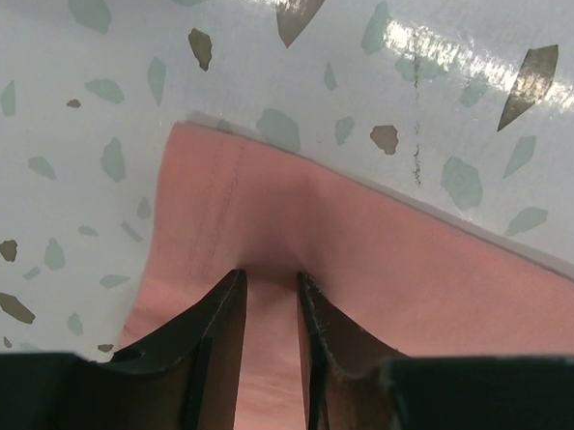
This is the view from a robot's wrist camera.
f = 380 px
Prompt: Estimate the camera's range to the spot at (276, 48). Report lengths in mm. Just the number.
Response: 120

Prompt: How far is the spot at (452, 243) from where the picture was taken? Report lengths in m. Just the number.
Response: 0.140

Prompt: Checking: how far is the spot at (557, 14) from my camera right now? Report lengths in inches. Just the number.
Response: 4.2

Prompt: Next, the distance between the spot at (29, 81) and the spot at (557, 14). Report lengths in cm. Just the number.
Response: 17.2

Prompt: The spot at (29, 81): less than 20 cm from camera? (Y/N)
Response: Y

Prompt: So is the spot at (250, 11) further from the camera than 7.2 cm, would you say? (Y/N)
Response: Y

